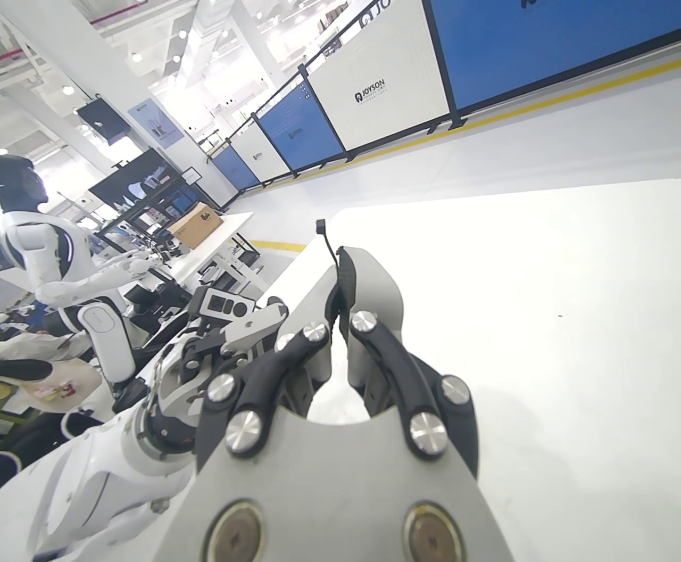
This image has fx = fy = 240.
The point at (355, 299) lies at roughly 0.3ft from the camera.
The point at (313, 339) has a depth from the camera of 0.3ft.
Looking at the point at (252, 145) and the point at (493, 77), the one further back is the point at (252, 145).
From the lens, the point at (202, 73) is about 13.8ft away.
